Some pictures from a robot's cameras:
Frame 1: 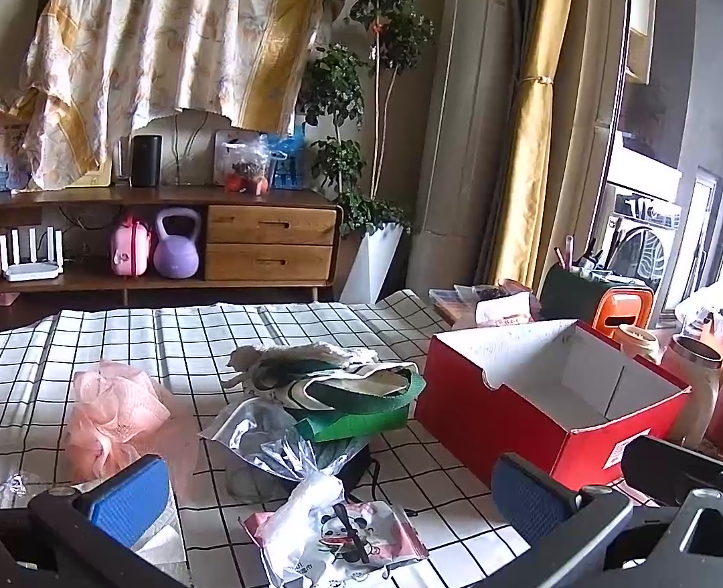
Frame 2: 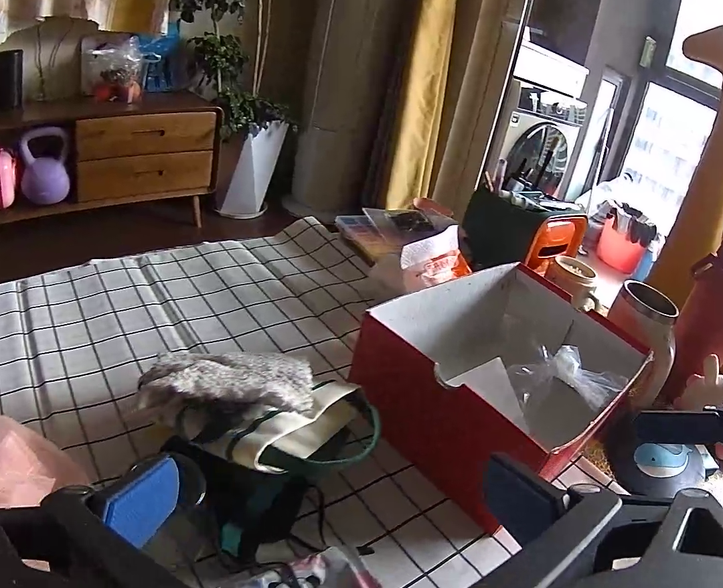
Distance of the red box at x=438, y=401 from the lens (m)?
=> Around 0.39 m.
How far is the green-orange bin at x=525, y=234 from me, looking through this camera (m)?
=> Around 0.70 m.
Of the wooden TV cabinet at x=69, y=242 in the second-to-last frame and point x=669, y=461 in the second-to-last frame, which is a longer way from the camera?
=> The wooden TV cabinet at x=69, y=242 in the second-to-last frame.
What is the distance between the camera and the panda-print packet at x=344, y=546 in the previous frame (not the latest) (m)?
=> Around 0.34 m.
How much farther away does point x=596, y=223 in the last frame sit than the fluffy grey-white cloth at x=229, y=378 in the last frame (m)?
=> Around 2.30 m.
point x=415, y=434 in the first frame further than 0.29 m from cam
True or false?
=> True.
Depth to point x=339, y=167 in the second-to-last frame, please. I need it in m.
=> Around 1.94 m.
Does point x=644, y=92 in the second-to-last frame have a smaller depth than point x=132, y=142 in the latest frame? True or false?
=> False.
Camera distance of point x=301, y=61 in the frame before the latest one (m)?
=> Around 1.79 m.
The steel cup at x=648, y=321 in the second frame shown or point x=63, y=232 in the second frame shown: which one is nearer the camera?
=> The steel cup at x=648, y=321 in the second frame shown.
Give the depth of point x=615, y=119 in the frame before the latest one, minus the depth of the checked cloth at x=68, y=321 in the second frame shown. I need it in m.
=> 1.18 m.
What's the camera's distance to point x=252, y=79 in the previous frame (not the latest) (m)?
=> Around 1.80 m.
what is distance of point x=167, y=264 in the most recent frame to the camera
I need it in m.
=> Around 0.62 m.
